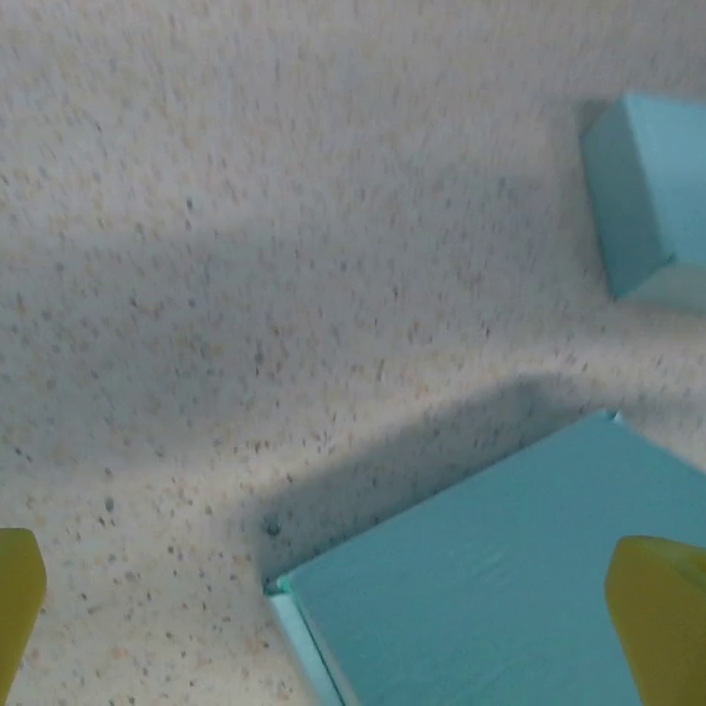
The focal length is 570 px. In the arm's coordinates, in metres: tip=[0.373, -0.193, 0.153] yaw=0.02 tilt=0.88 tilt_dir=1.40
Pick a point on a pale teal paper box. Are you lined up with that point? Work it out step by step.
Pale teal paper box: at (687, 177)
Where the gripper would land if lowered straight down: (246, 574)
Gap right in the image ≈ 0.207 m
Gap up in the image ≈ 0.187 m
Image right, in the arm's axes = (cos(yaw), sin(yaw)) = (cos(0.02), sin(0.02)) = (1.000, 0.020)
Image up, in the arm's axes = (-sin(yaw), cos(yaw)) = (-0.020, 1.000)
Move = gap right · image right + gap up · image up = 0.207 · (1.000, 0.020) + 0.187 · (-0.020, 1.000) = (0.203, 0.191) m
Goal = tip + move = (0.373, -0.193) + (0.203, 0.191) = (0.576, -0.002) m
Length of the move = √(0.203² + 0.191²) = 0.279 m
Lined up (within 0.02 m)? 0.279 ≥ 0.02, so no
